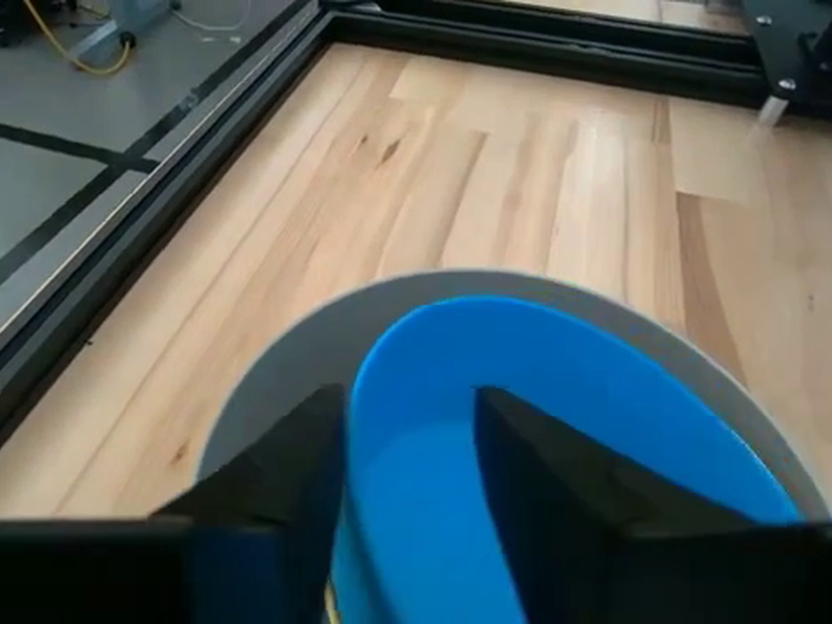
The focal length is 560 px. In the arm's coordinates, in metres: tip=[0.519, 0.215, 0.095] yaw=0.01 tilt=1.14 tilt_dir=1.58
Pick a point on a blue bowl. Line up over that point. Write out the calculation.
Blue bowl: at (498, 326)
Spot straight below the gripper: (394, 592)
Gap right in the picture ≈ 0.024 m
Gap up in the picture ≈ 0.037 m
Picture right, in the arm's axes = (cos(yaw), sin(yaw)) = (cos(0.01), sin(0.01)) = (1.000, 0.010)
Picture up, in the arm's axes = (-sin(yaw), cos(yaw)) = (-0.010, 1.000)
Move = gap right × picture right + gap up × picture up = 0.024 × (1.000, 0.010) + 0.037 × (-0.010, 1.000) = (0.024, 0.037) m
Target = tip + move = (0.519, 0.215) + (0.024, 0.037) = (0.543, 0.252) m
Distance to move = √(0.024² + 0.037²) = 0.044 m
Lined up already (within 0.02 m)? 0.044 ≥ 0.02, so no
